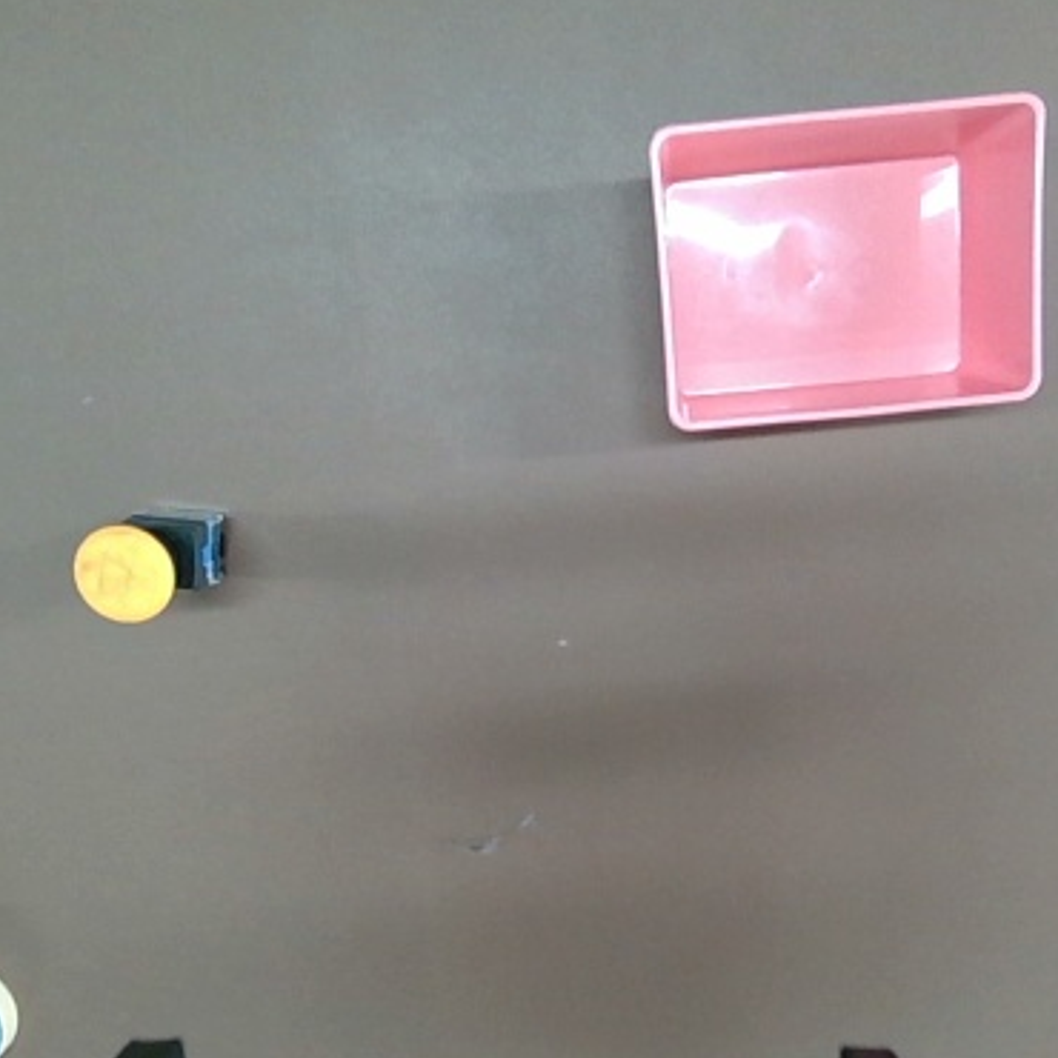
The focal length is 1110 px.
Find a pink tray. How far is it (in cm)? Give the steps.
Pixel: (847, 253)
Edge pixels: (661, 280), (1039, 246)
Size in the image = sqrt((1039 - 661)^2 + (280 - 246)^2) = 380 px
Real size ≈ 15.2 cm
Depth = focal length * real size / size in the image = 1110 * 15.2 / 380 = 44.4 cm
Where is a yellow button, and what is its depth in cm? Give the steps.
Pixel: (121, 561)
Edge pixels: (90, 539), (161, 610)
Size in the image = sqrt((161 - 90)^2 + (610 - 539)^2) = 100 px
Real size ≈ 3.7 cm
Depth = focal length * real size / size in the image = 1110 * 3.7 / 100 = 41.1 cm
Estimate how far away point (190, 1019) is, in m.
0.573
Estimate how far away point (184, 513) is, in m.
0.500
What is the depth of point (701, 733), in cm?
53.4
